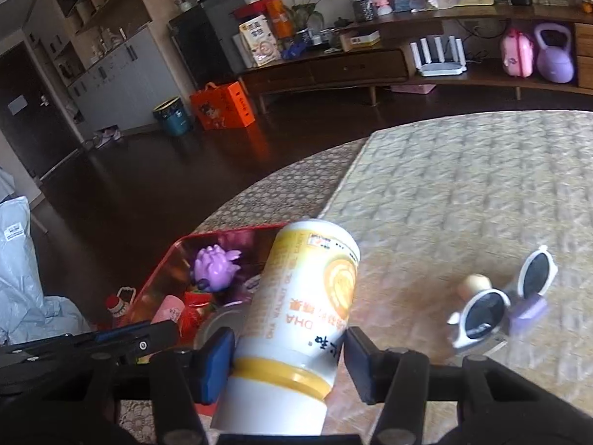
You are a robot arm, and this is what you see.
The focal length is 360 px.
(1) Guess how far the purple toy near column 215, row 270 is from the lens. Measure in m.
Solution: about 0.379 meters
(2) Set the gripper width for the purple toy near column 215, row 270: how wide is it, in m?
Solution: about 0.047 meters
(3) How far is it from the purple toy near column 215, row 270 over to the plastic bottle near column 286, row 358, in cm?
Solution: about 27.2 centimeters
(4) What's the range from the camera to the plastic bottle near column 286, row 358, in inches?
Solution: about 4.7 inches
